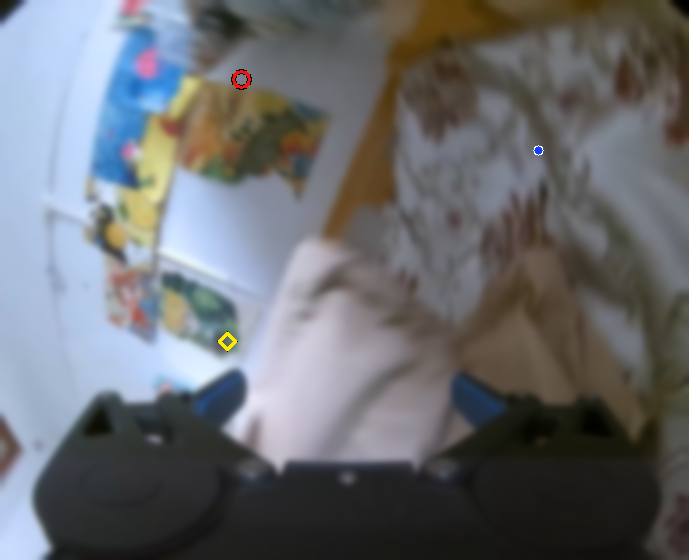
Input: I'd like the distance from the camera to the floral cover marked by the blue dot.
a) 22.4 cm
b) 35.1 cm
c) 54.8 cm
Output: a)
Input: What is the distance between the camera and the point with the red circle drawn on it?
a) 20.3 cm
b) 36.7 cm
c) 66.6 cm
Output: c)
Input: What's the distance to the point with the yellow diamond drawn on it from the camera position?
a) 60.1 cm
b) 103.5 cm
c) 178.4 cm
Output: b)
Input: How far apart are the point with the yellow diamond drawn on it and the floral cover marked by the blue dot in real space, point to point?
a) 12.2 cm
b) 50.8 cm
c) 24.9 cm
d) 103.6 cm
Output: d)
